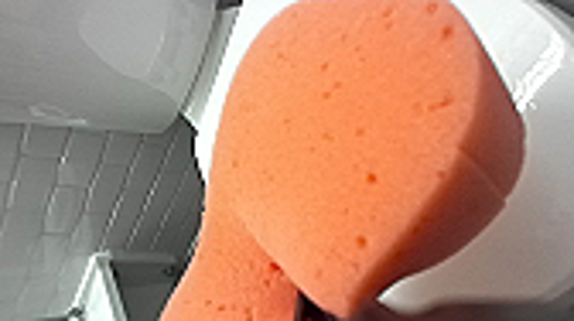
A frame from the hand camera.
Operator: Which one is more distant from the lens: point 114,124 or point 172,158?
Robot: point 172,158
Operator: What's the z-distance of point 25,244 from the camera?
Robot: 76.6 cm
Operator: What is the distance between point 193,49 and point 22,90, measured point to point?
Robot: 26.9 cm
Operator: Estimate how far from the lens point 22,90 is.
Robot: 44.5 cm
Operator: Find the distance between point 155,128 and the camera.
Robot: 60.9 cm
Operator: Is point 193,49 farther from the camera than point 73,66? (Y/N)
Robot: Y
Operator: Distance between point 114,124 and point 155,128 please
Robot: 7.5 cm
